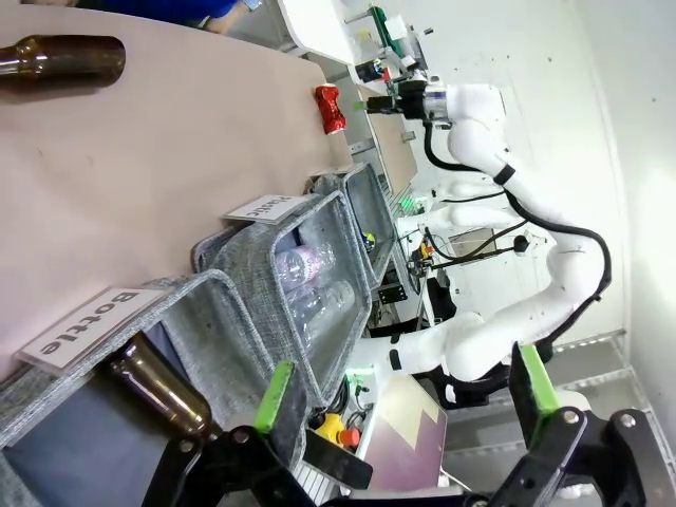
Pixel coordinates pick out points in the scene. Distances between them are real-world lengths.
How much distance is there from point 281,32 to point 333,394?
2.995 ft

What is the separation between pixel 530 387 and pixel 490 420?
11.929 feet

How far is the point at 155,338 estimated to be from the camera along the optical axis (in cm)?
33.5

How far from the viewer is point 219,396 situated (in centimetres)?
38.2

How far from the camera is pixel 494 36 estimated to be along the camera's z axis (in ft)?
8.731

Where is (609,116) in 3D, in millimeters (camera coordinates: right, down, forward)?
(2365, -1239, 2574)

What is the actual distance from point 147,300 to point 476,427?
3.559 meters

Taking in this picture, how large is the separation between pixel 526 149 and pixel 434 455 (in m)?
2.734

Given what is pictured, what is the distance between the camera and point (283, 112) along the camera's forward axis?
72.2cm

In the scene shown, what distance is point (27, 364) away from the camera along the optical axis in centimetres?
19.5

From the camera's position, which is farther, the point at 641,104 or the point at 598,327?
the point at 598,327

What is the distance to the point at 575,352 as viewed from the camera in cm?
334.1

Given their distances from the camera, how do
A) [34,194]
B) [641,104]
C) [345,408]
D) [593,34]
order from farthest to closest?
[593,34] > [641,104] > [345,408] > [34,194]

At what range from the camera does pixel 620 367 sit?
9.522 feet

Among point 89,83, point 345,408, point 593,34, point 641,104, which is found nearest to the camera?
point 89,83

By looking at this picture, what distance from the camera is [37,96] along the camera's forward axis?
0.247 metres

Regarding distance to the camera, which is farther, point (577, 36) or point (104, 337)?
point (577, 36)

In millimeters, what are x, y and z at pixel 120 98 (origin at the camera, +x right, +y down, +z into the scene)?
(-238, -176, 348)

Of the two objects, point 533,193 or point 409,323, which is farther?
point 409,323

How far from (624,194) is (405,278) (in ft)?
7.901

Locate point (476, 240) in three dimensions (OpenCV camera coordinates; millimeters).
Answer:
(997, -136, 2632)

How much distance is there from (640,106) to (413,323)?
2.449 m

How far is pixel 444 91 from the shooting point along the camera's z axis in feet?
2.529
